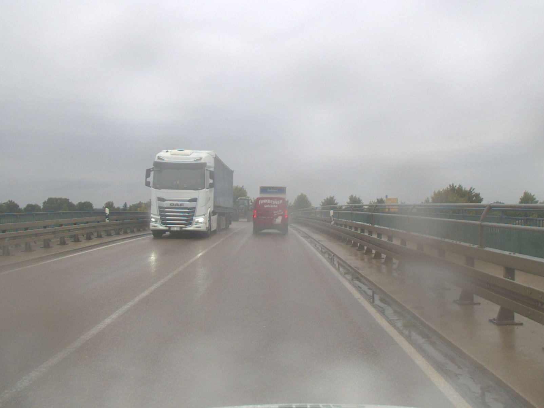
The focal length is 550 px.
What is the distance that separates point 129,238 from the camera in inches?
912

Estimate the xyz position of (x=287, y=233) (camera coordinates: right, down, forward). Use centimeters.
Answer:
(78, 143, 2788)

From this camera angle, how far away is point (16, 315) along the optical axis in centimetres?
744

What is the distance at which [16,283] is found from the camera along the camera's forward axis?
1034 centimetres

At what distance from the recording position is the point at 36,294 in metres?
9.06

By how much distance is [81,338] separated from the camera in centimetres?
607

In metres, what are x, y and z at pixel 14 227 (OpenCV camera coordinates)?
(-6.99, 0.61, 15.17)

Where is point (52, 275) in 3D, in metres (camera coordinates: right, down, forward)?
(-4.42, 1.37, 11.26)

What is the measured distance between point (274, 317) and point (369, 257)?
25.2 ft

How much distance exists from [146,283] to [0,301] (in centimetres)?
246

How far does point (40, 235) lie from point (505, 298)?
13990 millimetres

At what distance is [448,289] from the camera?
896 cm

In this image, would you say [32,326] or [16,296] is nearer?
[32,326]

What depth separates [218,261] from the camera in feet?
45.5

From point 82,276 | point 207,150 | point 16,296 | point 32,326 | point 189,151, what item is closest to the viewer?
point 32,326

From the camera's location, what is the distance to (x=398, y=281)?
32.9ft

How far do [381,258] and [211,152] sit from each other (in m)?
14.4

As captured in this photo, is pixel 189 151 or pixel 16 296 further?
pixel 189 151

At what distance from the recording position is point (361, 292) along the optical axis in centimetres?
926

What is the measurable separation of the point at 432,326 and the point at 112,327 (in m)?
3.83

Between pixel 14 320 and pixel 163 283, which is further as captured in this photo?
pixel 163 283

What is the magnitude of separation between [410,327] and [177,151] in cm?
2006

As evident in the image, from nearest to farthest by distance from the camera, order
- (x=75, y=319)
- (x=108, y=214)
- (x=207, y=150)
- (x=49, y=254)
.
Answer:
1. (x=75, y=319)
2. (x=49, y=254)
3. (x=108, y=214)
4. (x=207, y=150)
